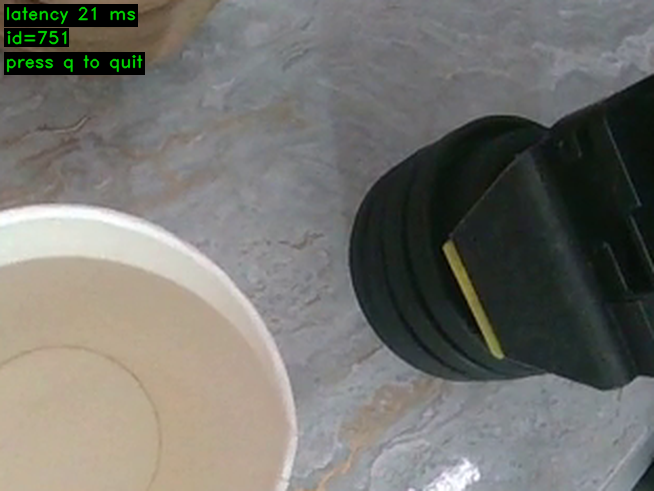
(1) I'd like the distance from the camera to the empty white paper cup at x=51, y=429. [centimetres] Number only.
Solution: 25.6
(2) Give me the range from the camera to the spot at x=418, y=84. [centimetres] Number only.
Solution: 33.3
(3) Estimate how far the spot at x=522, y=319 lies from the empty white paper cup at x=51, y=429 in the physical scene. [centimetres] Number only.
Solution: 15.0
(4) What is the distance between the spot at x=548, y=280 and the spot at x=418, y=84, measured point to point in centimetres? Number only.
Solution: 15.8
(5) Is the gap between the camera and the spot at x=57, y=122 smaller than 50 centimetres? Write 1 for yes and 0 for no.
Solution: 1
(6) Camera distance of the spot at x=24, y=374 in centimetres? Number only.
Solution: 25.7
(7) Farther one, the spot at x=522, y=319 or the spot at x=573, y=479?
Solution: spot at x=573, y=479
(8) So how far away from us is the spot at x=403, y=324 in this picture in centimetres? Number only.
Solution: 28.3
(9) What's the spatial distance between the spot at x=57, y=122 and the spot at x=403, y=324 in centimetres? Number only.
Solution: 13.6
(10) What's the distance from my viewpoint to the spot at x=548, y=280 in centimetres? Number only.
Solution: 19.3
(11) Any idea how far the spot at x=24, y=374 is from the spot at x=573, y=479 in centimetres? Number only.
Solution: 20.4
